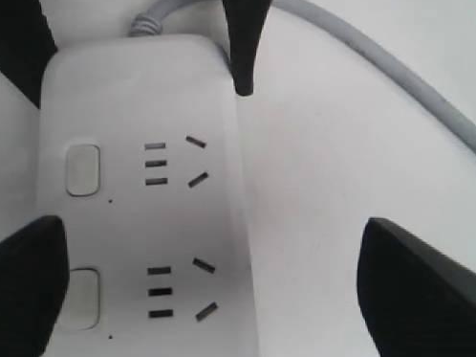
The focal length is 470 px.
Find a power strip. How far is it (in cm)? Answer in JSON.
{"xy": [150, 221], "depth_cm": 15.3}
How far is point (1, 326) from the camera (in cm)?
8.8
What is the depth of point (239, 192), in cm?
15.7
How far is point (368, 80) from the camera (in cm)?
19.3
